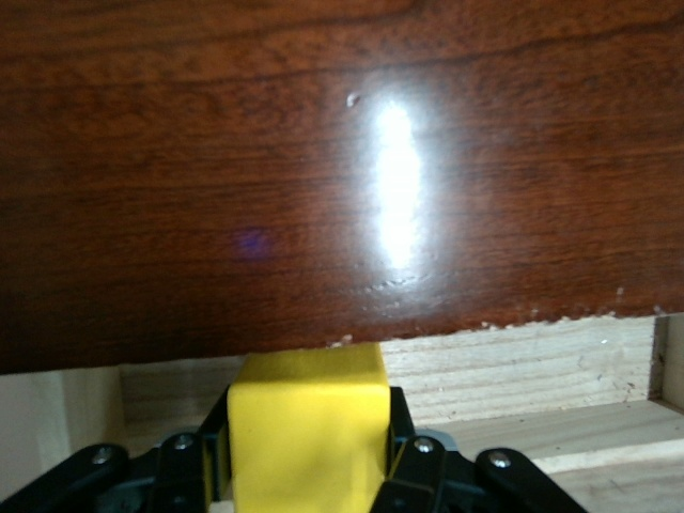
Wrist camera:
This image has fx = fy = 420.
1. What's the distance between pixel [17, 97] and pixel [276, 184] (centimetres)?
6.4 centimetres
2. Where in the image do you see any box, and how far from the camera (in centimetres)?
[320, 159], 11.1 centimetres
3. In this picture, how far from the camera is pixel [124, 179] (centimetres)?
10.4 centimetres
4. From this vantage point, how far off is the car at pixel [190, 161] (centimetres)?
Car not found
